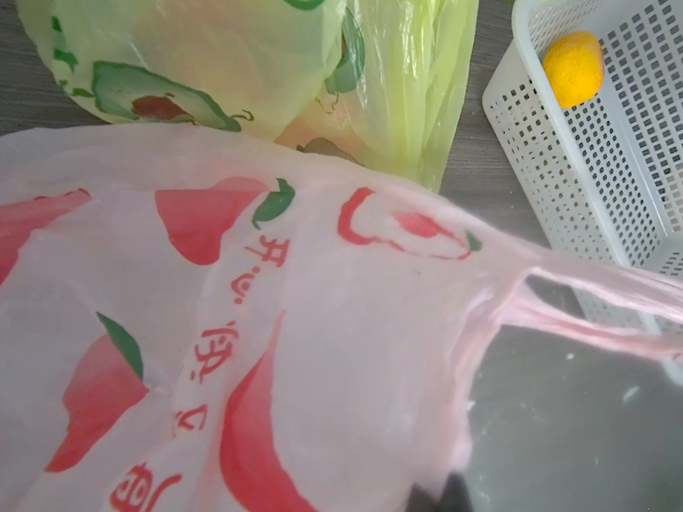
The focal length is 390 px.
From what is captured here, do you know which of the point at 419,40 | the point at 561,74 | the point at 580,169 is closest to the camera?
the point at 419,40

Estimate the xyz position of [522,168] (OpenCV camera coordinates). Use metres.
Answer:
(0.174, -0.079, 0.355)

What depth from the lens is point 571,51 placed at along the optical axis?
339 millimetres

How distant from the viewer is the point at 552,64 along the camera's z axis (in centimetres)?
34.8

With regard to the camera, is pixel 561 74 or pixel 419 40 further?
pixel 561 74

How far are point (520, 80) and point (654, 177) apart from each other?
0.930 feet

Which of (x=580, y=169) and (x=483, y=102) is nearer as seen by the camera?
(x=580, y=169)

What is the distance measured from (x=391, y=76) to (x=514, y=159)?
21.7 cm

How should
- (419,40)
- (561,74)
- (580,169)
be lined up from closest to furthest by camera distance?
(419,40), (580,169), (561,74)

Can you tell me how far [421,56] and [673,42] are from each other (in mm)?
381

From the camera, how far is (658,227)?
438 mm

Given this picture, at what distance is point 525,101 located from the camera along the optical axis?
0.998 ft

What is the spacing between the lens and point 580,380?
375 millimetres

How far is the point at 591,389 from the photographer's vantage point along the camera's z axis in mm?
378

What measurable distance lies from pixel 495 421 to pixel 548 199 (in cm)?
20.2

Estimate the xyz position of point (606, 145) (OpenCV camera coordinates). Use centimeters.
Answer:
(31.7, -12.6, 42.2)

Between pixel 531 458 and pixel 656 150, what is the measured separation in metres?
0.375

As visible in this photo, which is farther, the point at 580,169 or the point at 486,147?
the point at 486,147

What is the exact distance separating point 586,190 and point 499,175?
0.363ft

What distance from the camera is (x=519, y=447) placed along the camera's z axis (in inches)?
13.54

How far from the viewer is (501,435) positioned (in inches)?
13.41

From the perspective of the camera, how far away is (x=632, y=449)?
38.7 centimetres

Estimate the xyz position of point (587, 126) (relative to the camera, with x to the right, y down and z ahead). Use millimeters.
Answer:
(286, -144, 414)
